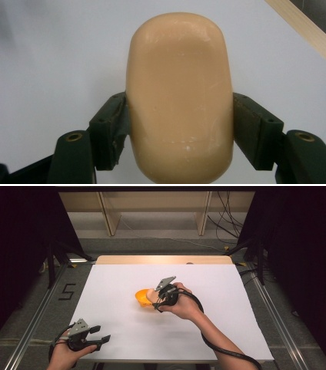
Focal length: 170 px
Which is the closer of the two, the smooth peach-coloured oblong block at (178, 100) or the spot at (51, 31)? -> smooth peach-coloured oblong block at (178, 100)
What depth does the camera see the spot at (283, 73) at? In meters, please. Number only. -> 0.251
How much further away from here is the spot at (266, 15) than the spot at (248, 148)? In meters, please. Number only. -> 0.219
